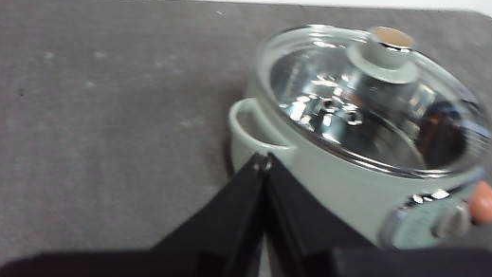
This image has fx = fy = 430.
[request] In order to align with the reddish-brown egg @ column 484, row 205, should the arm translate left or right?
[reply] right
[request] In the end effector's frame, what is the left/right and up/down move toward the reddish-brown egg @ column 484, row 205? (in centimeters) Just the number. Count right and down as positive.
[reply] 24.8, 22.9
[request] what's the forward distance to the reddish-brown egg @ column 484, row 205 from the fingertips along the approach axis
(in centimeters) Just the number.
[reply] 28.9
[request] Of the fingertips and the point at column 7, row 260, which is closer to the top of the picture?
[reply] the fingertips
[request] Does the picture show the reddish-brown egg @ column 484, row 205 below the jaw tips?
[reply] yes
